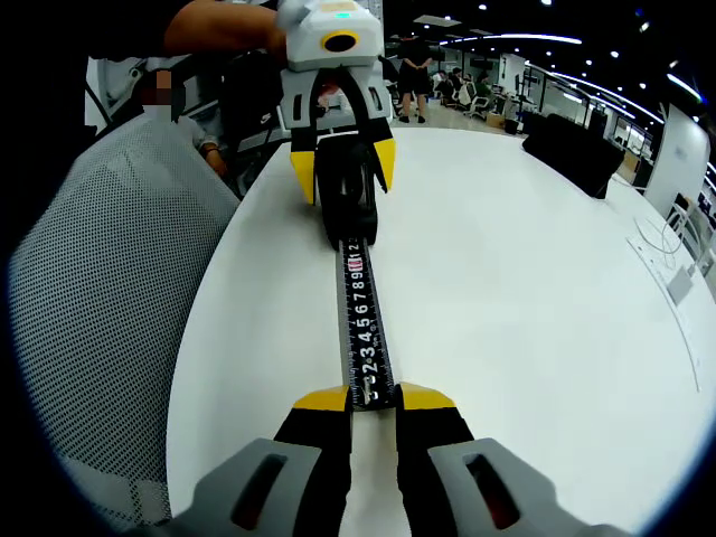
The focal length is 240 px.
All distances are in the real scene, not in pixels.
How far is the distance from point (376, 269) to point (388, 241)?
0.117 feet

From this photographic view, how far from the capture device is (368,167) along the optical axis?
0.552 feet

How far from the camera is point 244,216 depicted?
261 mm

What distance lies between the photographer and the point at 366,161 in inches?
6.54

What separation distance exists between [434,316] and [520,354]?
68mm

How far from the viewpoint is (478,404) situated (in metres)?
0.113

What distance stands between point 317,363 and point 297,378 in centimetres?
1.6

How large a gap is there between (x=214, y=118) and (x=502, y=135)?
1.292 metres

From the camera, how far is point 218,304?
0.564 ft

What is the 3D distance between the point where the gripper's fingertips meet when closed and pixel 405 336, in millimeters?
38

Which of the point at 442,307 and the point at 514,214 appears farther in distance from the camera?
the point at 514,214

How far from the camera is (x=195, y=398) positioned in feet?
0.384

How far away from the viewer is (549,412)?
0.099 meters

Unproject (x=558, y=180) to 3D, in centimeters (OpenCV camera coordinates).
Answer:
(36.4, -18.0, 31.8)

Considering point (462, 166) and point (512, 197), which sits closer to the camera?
point (512, 197)

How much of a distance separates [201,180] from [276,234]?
0.487 feet

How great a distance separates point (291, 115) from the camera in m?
0.161

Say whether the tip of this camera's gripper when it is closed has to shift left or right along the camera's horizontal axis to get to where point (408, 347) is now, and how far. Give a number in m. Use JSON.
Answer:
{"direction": "right", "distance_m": 0.022}

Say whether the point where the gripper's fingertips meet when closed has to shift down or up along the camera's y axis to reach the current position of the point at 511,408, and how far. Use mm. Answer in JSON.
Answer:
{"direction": "down", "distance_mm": 19}

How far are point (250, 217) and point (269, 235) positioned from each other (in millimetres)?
57

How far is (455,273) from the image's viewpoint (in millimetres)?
181

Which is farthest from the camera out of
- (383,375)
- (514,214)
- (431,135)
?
(431,135)

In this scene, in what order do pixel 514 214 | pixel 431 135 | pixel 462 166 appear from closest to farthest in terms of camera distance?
1. pixel 514 214
2. pixel 462 166
3. pixel 431 135

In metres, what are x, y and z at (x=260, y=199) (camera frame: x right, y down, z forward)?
(-0.145, -0.101, 0.285)

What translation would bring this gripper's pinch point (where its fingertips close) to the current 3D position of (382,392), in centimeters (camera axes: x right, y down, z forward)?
(0.3, 0.0, -1.2)

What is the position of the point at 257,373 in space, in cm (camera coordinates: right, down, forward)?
(-7.1, 6.4, 13.4)

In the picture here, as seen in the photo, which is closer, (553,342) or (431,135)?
(553,342)
